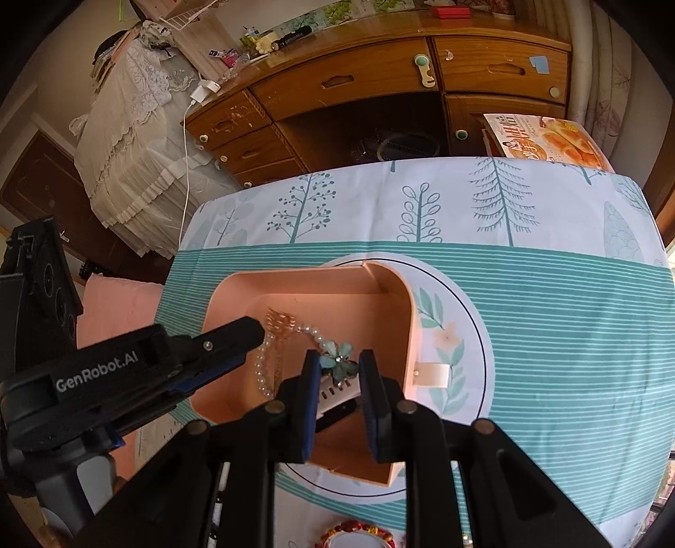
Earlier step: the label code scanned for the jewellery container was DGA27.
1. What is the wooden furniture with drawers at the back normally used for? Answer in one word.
Storage
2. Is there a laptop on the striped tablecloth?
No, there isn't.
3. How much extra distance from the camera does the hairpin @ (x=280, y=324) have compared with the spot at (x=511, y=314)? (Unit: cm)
~7.1cm
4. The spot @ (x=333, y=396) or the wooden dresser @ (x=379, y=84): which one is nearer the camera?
The spot @ (x=333, y=396)
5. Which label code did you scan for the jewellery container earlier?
The label code I scanned was DGA27.
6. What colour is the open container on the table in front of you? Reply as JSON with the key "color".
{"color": "pink"}
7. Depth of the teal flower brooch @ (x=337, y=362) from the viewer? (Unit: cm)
~12.0cm
